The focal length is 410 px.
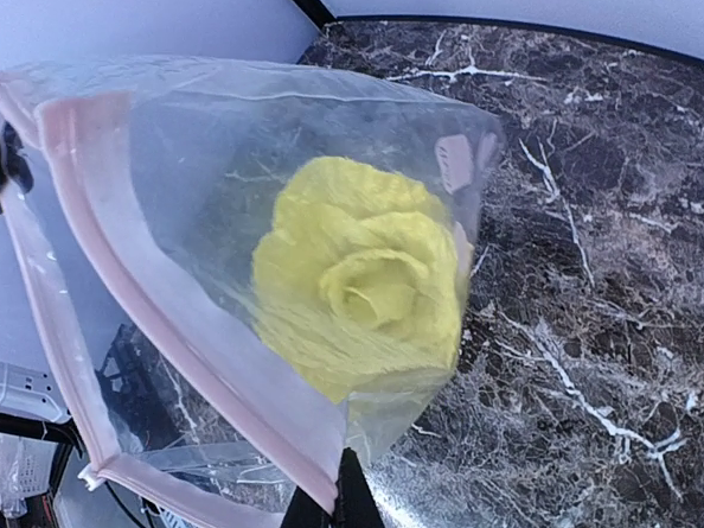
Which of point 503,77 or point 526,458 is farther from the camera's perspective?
point 503,77

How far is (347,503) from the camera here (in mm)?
69

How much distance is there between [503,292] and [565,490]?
182 millimetres

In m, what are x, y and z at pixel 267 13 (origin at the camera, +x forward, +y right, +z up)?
(0.639, -0.151, 0.461)

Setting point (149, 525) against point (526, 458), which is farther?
point (149, 525)

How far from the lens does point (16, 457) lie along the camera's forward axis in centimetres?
59.6

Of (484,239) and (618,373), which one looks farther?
(484,239)

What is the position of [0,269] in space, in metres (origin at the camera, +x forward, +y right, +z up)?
(0.483, -0.566, -0.011)

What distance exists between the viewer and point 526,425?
29.7 centimetres

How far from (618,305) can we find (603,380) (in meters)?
0.063

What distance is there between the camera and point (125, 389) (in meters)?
0.571

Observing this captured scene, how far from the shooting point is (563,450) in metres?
0.273

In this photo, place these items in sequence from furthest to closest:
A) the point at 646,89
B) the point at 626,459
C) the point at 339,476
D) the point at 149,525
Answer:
the point at 149,525, the point at 646,89, the point at 626,459, the point at 339,476

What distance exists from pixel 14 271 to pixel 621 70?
2.914ft

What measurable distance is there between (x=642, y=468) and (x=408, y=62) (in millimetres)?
542

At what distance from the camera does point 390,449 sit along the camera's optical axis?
0.352 metres

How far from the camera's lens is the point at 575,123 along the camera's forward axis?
35.7 cm

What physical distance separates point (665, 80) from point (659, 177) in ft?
0.405

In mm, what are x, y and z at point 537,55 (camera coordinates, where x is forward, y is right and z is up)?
(406, 224, 246)

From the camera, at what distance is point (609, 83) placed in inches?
13.62

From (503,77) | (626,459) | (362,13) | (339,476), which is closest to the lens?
(339,476)

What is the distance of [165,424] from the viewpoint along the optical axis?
513 millimetres

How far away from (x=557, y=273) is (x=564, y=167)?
0.353 ft
